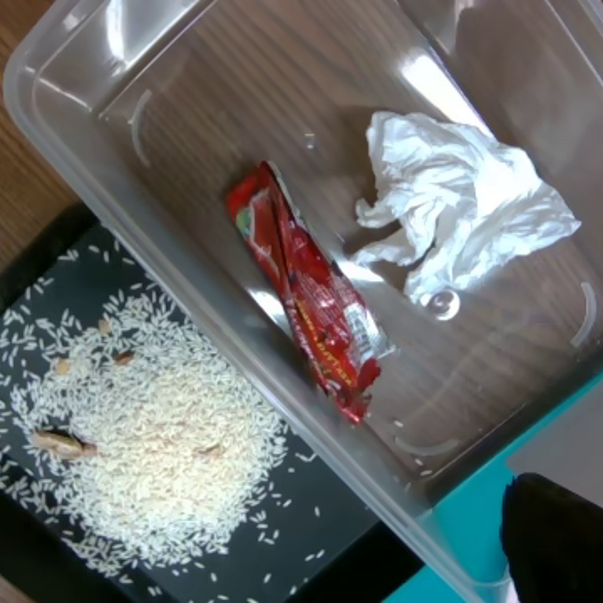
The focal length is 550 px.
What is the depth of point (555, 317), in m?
0.32
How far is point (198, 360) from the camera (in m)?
0.31
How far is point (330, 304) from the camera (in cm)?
28.6
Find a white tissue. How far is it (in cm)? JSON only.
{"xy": [476, 210], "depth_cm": 24.6}
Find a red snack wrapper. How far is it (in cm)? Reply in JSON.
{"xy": [339, 337], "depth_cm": 28.3}
